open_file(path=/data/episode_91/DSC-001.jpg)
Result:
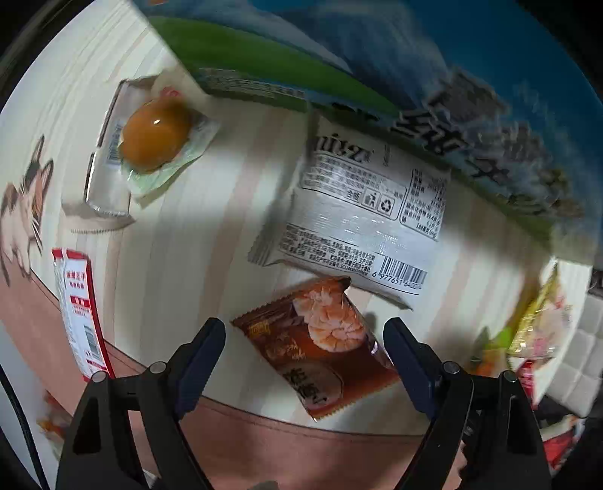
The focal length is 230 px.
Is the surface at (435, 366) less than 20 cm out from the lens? yes
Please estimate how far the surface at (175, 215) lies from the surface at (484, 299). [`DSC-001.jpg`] I'd say 23.2 cm.
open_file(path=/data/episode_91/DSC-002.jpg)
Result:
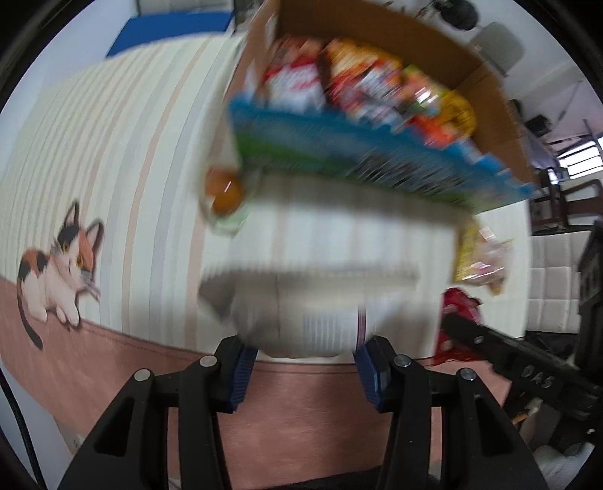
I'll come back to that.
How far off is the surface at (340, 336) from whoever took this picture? Roughly 8.2 cm from the viewpoint.
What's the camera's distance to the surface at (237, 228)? I'd say 25.3 cm.
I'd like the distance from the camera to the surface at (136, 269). 23.3 cm.
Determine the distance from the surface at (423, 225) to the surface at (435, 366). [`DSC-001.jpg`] Around 8.1 cm.
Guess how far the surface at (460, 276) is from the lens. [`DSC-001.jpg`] That's 13.6 cm.
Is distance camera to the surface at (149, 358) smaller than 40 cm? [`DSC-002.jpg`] yes
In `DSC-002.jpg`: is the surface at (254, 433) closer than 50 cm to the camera yes
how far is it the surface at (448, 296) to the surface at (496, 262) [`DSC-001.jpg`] They're about 5.7 cm apart.
